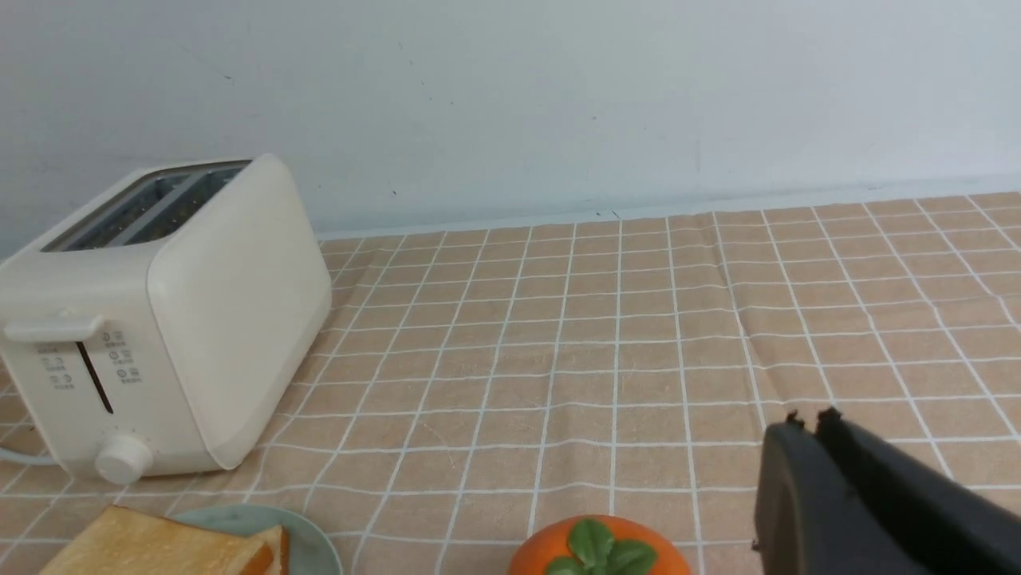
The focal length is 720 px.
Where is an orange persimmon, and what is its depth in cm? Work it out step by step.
Location: (569, 548)
Endpoints: (522, 545), (672, 545)
Apparent span = 672 - 522 = 150 px
Physical span: about 6.9 cm
Depth = focal length * physical span / apparent span = 720 * 6.9 / 150 = 33.1 cm
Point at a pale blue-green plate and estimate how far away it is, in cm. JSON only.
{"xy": [239, 520], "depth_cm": 43.8}
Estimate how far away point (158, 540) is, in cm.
40.2
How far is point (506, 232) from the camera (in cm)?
77.4
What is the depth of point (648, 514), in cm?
41.4
